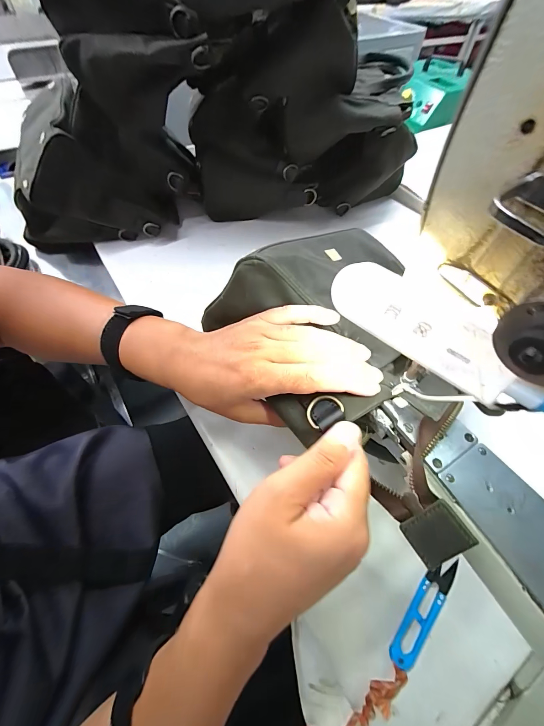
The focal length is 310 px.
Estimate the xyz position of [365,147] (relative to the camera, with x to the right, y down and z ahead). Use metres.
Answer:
(0.157, -0.359, 0.512)

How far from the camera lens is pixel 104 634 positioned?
1.167ft

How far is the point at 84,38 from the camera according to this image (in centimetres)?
35.0

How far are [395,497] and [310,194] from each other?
1.627ft

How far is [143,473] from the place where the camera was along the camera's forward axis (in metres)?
0.445

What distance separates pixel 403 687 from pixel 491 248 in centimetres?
33.1

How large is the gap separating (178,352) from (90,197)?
0.377 m

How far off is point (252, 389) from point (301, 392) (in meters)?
0.037

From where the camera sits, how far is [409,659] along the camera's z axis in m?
0.249

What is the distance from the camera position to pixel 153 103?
16.87 inches

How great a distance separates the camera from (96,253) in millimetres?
539

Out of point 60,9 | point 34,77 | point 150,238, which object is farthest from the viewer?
point 34,77

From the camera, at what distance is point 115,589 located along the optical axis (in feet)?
1.265

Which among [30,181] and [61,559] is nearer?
[61,559]

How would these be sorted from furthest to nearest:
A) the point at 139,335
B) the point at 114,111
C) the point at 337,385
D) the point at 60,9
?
1. the point at 114,111
2. the point at 60,9
3. the point at 139,335
4. the point at 337,385

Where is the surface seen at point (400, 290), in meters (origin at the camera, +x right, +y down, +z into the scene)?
(0.052, -0.029, 0.124)

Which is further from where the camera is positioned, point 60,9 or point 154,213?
point 154,213

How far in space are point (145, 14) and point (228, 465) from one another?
515 millimetres

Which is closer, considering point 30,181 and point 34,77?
point 30,181

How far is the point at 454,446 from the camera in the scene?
8.36 inches

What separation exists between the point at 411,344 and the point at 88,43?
1.651ft

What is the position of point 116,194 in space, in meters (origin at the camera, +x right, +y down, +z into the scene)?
(-0.241, -0.261, 0.474)

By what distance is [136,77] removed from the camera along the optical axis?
1.266ft
